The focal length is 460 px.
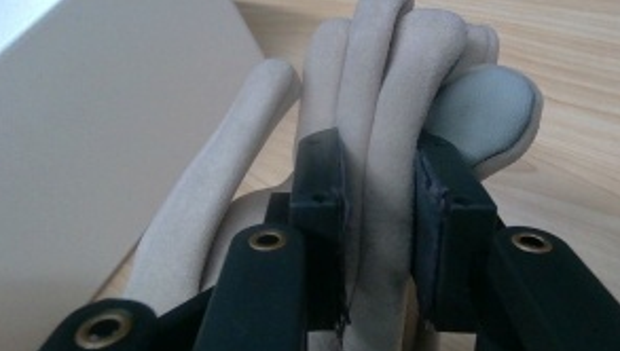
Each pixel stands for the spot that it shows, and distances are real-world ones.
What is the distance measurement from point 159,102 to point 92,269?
0.110m

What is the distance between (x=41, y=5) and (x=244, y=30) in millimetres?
214

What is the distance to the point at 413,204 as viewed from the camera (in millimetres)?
93

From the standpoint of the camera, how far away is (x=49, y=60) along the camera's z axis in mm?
226

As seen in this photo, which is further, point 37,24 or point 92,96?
point 92,96

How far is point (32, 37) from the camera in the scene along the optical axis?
0.216 meters

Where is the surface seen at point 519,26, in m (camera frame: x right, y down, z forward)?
(0.141, -0.101, 0.299)

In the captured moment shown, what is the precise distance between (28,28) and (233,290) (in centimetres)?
21.1

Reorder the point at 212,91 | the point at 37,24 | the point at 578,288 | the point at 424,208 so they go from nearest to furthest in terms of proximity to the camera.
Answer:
the point at 578,288 < the point at 424,208 < the point at 37,24 < the point at 212,91

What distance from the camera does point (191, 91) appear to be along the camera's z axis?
299 mm

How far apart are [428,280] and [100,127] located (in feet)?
0.750

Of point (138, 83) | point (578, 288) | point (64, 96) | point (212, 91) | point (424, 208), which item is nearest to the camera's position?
point (578, 288)

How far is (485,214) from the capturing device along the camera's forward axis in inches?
2.88

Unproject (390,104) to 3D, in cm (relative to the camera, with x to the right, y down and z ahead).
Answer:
(1.7, -1.5, 9.6)

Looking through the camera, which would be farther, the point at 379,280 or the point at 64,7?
the point at 64,7

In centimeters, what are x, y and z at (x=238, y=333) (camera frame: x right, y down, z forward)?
(-0.8, 1.9, 5.6)

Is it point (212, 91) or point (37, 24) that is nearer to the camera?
point (37, 24)

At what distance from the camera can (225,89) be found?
0.320 m

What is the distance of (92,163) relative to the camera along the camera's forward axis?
263 millimetres

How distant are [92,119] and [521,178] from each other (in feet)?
0.771

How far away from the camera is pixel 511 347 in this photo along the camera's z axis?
0.207 ft

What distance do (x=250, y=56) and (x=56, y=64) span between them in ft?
0.437

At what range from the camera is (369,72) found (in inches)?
4.08
